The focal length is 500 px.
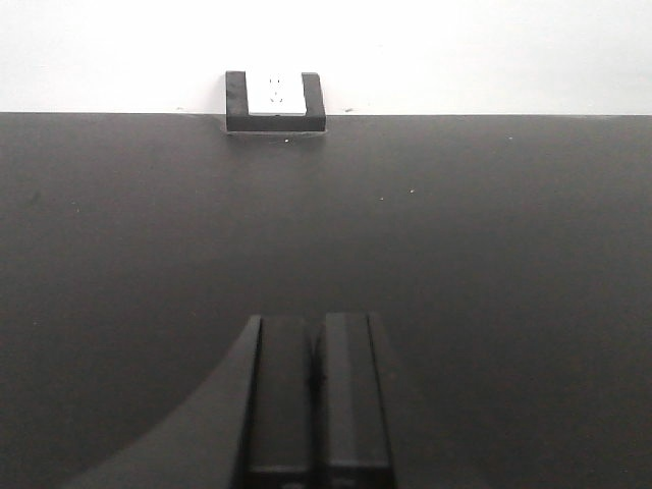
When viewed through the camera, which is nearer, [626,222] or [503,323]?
[503,323]

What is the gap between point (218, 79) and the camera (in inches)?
30.60

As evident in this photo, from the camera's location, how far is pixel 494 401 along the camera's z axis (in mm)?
312

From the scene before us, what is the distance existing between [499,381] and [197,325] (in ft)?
0.69

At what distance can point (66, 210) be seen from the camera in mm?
501

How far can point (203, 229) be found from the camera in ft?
1.58

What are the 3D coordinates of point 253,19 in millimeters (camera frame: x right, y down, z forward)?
(-88, -300, 739)

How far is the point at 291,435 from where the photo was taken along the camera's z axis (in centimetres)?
8.2

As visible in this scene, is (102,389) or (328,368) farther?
(102,389)

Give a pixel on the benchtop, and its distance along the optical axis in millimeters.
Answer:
[457,234], 499 millimeters

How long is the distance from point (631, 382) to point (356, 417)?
1.083 ft

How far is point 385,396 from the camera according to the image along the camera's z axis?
8.8 cm

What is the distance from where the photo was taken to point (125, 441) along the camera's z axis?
276 millimetres

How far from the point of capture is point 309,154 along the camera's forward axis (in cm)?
67.5

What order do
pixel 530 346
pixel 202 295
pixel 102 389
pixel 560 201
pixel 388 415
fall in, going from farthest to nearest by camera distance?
pixel 560 201 → pixel 202 295 → pixel 530 346 → pixel 102 389 → pixel 388 415

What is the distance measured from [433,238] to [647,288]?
0.18m

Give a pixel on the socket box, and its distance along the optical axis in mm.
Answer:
(276, 100), 745 mm

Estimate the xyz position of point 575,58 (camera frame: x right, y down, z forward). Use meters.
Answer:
(0.448, -0.283, 0.863)
